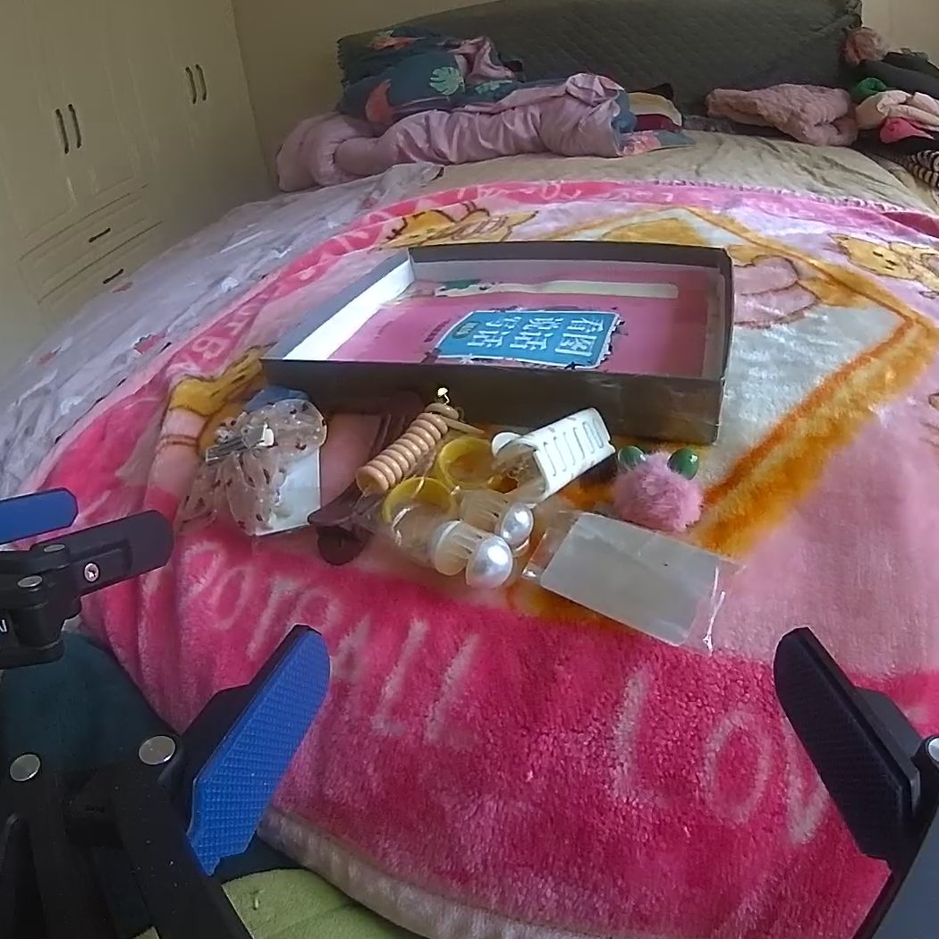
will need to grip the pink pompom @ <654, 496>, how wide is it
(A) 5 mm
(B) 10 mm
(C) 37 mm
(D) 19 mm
(C) 37 mm
